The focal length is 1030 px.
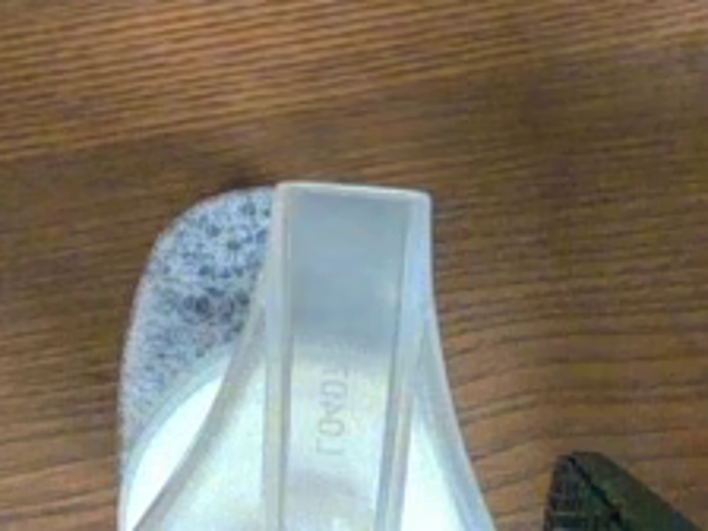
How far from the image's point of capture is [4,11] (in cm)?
24.3

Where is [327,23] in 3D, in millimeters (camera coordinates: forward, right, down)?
(250, -7, -60)

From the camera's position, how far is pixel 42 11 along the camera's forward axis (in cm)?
24.3

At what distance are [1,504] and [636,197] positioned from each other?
0.170 meters

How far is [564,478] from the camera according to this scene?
97 millimetres

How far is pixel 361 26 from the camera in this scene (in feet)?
0.822

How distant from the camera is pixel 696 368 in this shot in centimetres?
26.1

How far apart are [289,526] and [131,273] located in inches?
6.77

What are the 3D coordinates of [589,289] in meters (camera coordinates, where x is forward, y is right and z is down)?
(0.258, 0.057, 0.005)

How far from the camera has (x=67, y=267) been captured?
0.246m

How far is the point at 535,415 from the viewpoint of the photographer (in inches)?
10.14

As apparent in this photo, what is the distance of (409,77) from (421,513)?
179 mm

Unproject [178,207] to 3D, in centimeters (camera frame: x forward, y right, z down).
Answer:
(24.8, -4.3, -1.4)

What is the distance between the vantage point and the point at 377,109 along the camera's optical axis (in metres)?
0.252

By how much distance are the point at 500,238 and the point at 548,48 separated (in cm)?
4.8

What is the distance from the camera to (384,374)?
0.277 ft
